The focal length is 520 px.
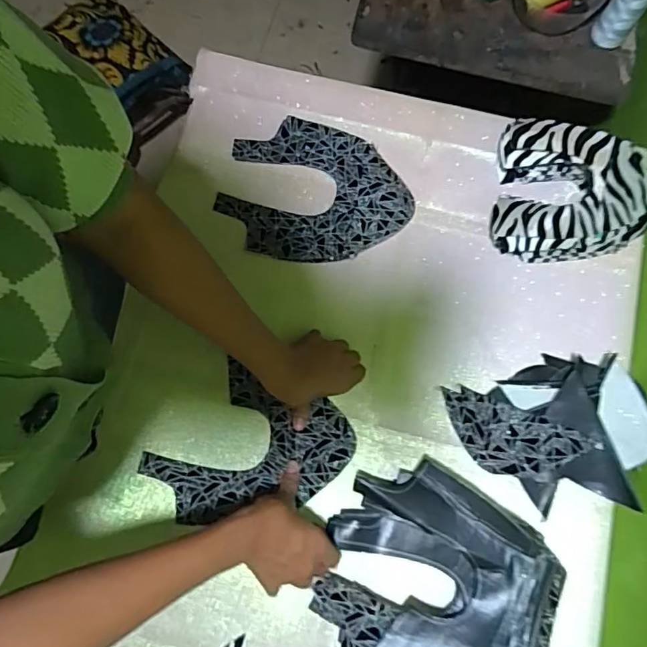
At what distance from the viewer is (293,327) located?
61.5 cm

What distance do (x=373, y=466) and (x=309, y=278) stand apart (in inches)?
8.98

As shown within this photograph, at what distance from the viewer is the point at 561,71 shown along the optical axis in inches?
27.46

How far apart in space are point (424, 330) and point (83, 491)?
1.377 ft

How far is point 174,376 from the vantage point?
608mm

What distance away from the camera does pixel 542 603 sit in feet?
1.77

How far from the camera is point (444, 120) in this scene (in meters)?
0.66

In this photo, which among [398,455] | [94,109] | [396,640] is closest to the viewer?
[94,109]

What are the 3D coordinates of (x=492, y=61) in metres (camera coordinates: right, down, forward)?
(0.239, -0.371, 0.696)

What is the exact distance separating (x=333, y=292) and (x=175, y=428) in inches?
9.46

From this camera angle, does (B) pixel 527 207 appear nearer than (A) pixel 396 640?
No

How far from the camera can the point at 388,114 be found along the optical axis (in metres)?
0.66

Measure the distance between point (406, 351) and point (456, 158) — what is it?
26.1 cm

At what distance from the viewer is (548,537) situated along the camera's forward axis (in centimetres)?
57.3

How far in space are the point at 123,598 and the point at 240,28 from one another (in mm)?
1767

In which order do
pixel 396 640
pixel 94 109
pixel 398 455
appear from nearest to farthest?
pixel 94 109, pixel 396 640, pixel 398 455

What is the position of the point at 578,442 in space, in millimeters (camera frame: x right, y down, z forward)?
(268, 122, 556)

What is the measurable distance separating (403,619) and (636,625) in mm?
216

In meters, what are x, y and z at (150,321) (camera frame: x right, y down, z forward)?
(-0.202, -0.005, 0.606)

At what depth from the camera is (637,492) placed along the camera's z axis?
0.54m

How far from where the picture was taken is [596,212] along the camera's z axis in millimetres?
581

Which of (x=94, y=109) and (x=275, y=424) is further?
(x=275, y=424)

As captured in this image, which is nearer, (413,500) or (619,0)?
(413,500)
